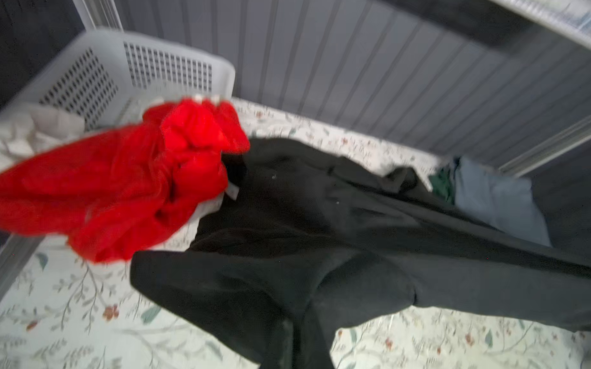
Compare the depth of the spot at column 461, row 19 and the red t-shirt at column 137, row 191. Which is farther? spot at column 461, row 19
